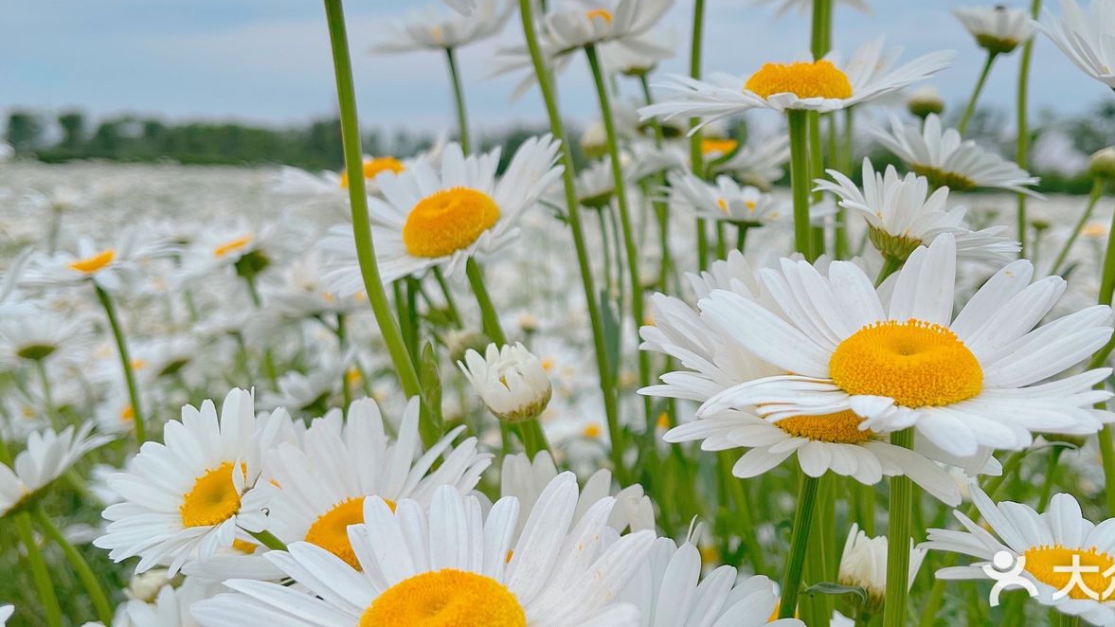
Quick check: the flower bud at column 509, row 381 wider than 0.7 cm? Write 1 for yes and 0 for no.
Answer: 1
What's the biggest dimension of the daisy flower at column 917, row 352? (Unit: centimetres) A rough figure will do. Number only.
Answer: 6
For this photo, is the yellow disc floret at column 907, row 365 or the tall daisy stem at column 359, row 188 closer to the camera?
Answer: yellow disc floret
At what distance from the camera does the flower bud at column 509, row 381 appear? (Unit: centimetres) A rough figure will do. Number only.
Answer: 25
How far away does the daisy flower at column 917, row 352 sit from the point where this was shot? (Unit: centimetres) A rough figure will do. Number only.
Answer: 19
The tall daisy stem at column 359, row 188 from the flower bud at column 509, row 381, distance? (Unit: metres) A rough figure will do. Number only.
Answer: 0.04
